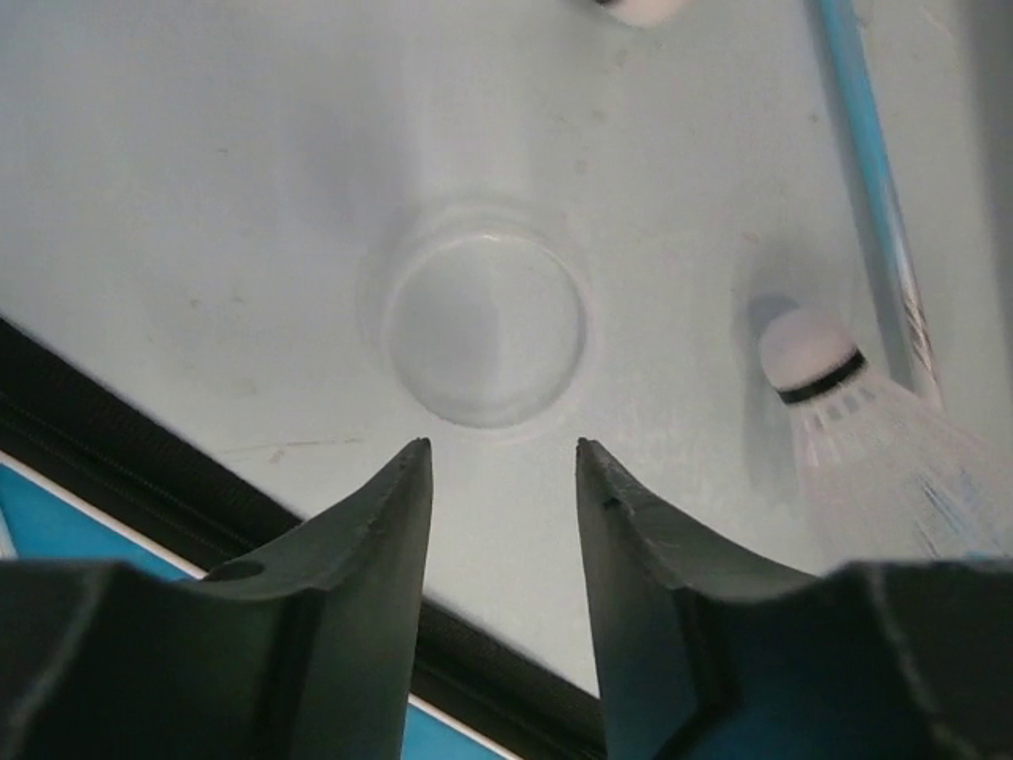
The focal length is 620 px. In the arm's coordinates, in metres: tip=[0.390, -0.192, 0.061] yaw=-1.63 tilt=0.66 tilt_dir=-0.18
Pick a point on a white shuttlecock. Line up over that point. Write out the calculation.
White shuttlecock: at (898, 483)
Going straight down, the gripper lands at: (491, 405)
Gap right in the image: about 0.143 m
Gap up in the image: about -0.034 m
Image right, in the arm's axes = (cos(yaw), sin(yaw)) = (cos(-1.63), sin(-1.63)) = (-0.059, -0.998)
Image up, in the arm's axes = (-sin(yaw), cos(yaw)) = (0.998, -0.059)
Move = gap right * image right + gap up * image up = 0.143 * (-0.059, -0.998) + (-0.034) * (0.998, -0.059) = (-0.042, -0.141) m
New position = tip + move = (0.390, -0.192) + (-0.042, -0.141) = (0.348, -0.333) m
Distance to move = sqrt((-0.042)^2 + (-0.141)^2) = 0.147 m
Lined up before moving (within 0.02 m)? 0.147 >= 0.02, so no
